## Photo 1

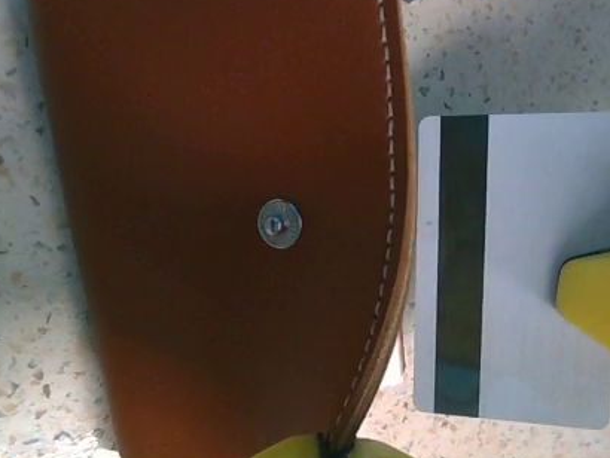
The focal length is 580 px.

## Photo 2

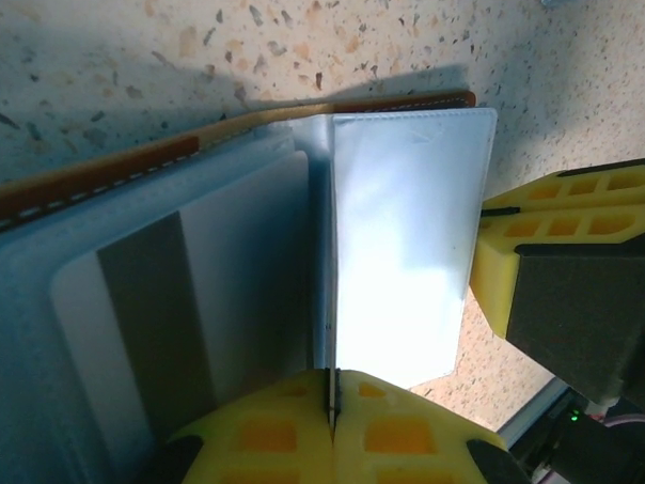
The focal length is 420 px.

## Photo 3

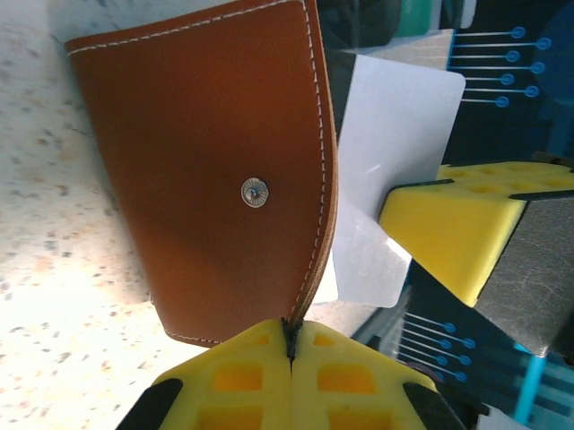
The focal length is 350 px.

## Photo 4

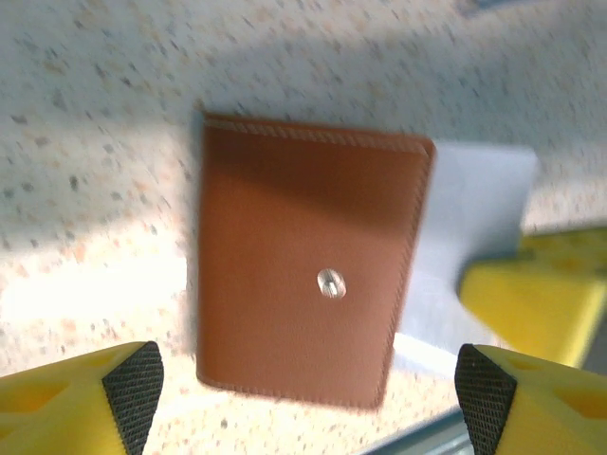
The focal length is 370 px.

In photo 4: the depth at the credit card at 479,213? 11.9 cm
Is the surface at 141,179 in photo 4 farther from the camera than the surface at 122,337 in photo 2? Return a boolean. true
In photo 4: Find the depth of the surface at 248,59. 12.7 cm
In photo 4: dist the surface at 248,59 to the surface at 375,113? 5.9 cm
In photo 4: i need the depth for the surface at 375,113 15.8 cm
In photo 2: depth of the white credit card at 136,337 6.8 cm
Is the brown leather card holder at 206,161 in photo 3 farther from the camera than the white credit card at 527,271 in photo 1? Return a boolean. false
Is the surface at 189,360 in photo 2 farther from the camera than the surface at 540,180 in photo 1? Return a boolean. false
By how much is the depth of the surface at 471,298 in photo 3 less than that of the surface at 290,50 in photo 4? 2.7 cm
